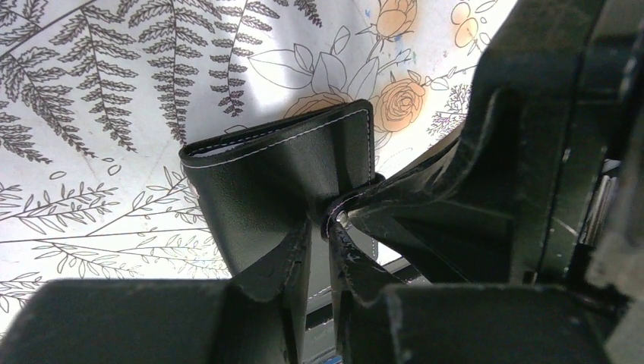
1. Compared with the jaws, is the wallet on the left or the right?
left
